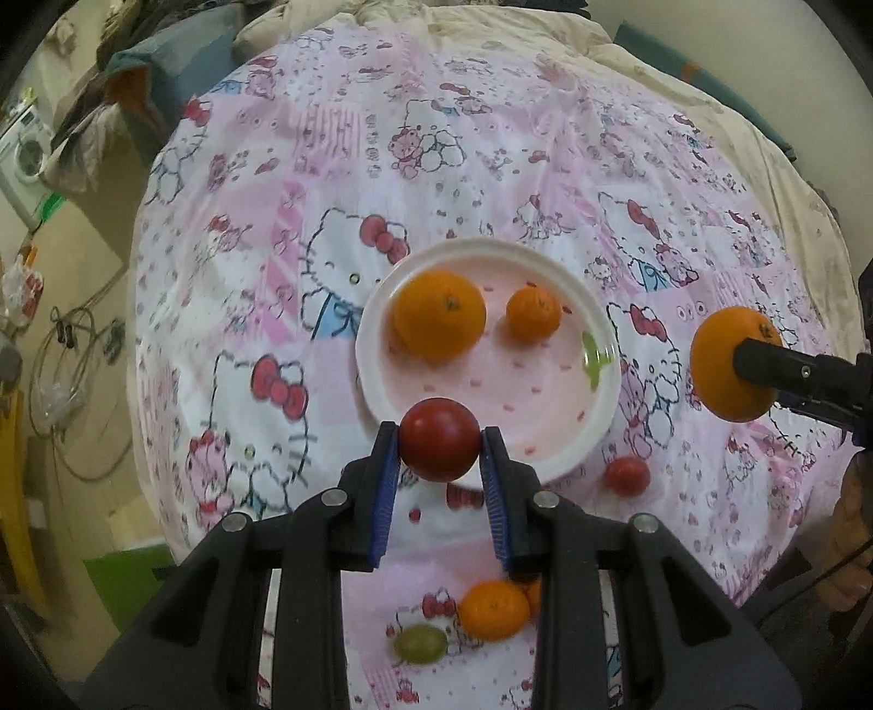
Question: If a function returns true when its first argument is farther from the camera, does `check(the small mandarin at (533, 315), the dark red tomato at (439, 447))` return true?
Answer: yes

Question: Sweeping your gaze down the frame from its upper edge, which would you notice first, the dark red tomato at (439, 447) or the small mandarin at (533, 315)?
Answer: the small mandarin

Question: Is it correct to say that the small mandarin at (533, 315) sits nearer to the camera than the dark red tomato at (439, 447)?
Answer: no

